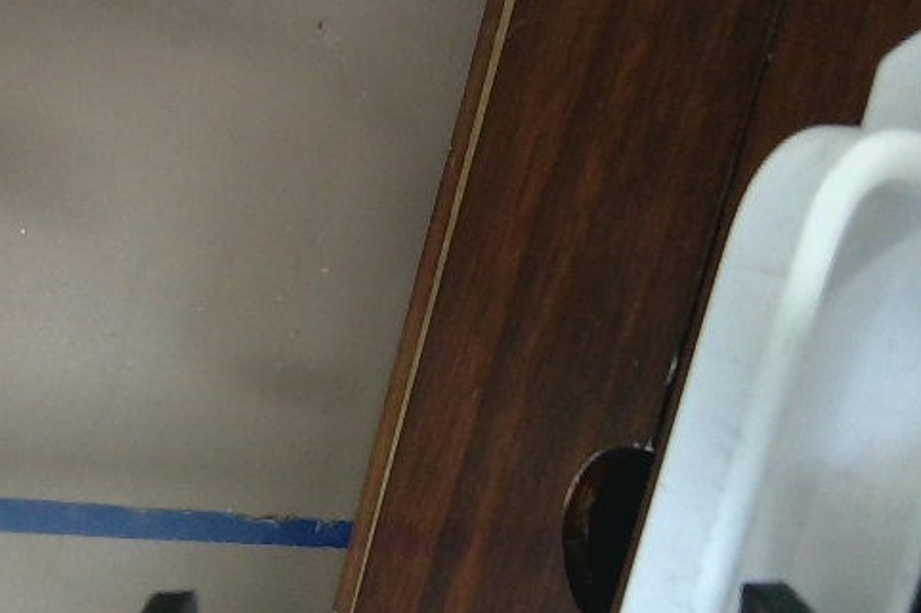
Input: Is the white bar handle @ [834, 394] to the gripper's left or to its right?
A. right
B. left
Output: A
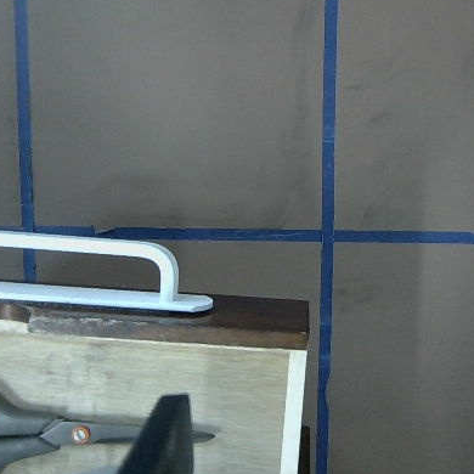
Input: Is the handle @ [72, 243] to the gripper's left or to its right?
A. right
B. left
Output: B
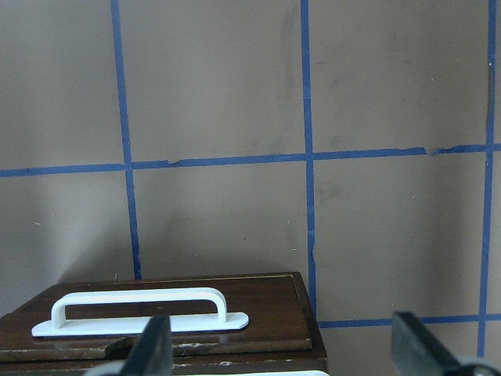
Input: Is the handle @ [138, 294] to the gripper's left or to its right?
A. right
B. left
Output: B
